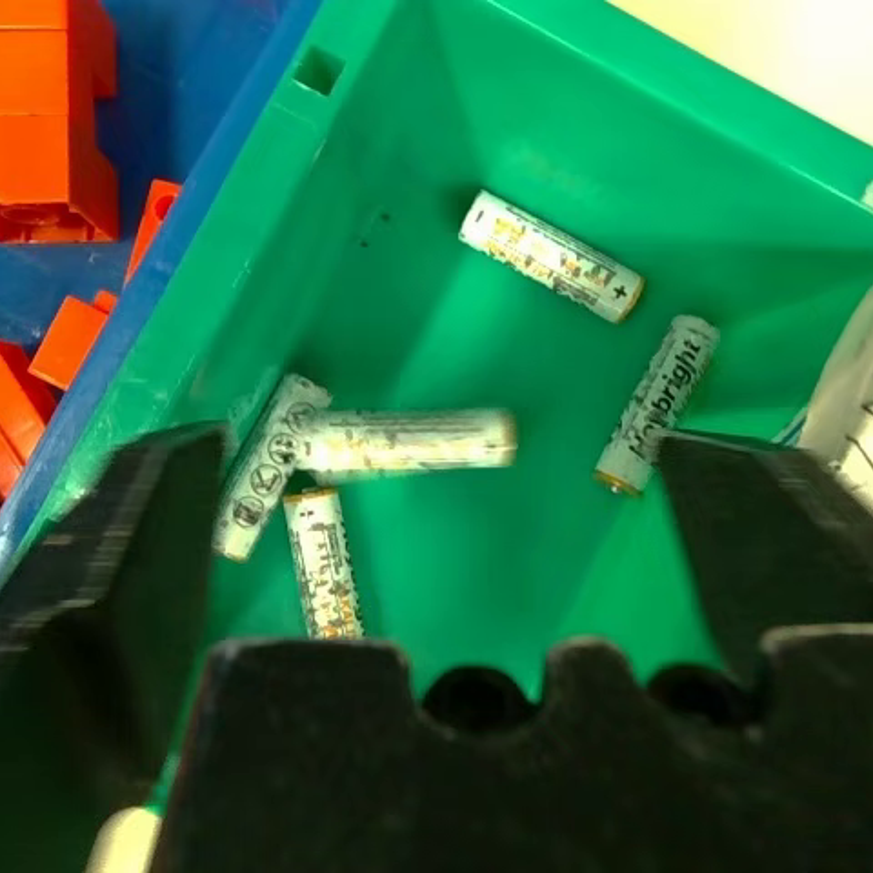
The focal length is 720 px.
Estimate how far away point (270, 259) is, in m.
0.117
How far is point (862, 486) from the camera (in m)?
0.112
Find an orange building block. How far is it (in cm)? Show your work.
Pixel: (79, 322)
Opposite edges: (47, 380), (88, 303)
Apparent size = √((88 − 47)² + (380 − 303)²) = 87 px
Physical size ≈ 2.0 cm
Depth = focal length × physical size / apparent size = 720 × 2.0 / 87 = 16.6 cm
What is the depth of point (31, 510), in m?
0.118
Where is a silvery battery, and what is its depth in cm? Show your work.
Pixel: (502, 231)
Opposite edges: (468, 213), (635, 302)
Apparent size = √((635 − 468)² + (302 − 213)²) = 189 px
Physical size ≈ 4.8 cm
Depth = focal length × physical size / apparent size = 720 × 4.8 / 189 = 18.3 cm
